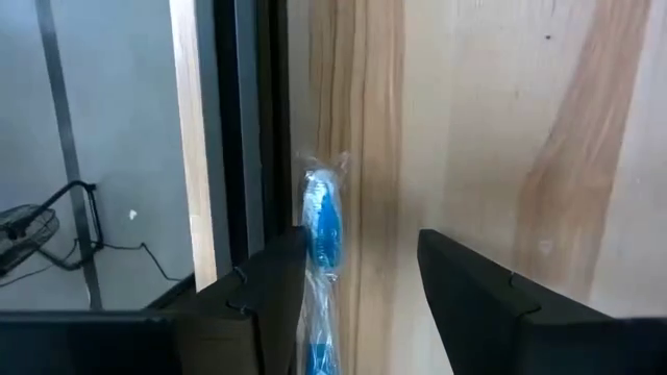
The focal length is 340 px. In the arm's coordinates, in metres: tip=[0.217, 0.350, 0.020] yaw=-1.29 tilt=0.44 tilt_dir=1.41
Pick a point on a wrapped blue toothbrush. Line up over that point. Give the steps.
Wrapped blue toothbrush: pixel (324, 225)
Where the gripper would land: (372, 244)
Error right in the picture: about -0.012 m
Error up in the picture: about 0.010 m
Picture right, in the arm's axes = (cos(yaw), sin(yaw)) = (cos(-1.29), sin(-1.29)) = (0.277, -0.961)
Picture up, in the arm's axes = (-sin(yaw), cos(yaw)) = (0.961, 0.277)
Move = error right * picture right + error up * picture up = -0.012 * (0.277, -0.961) + 0.010 * (0.961, 0.277) = (0.006, 0.014) m
Goal = tip + move = (0.217, 0.350) + (0.006, 0.014) = (0.223, 0.364) m
Length of the move = sqrt(0.006^2 + 0.014^2) = 0.015 m
Lined up before moving (within 0.02 m)? 0.015 < 0.02, so yes
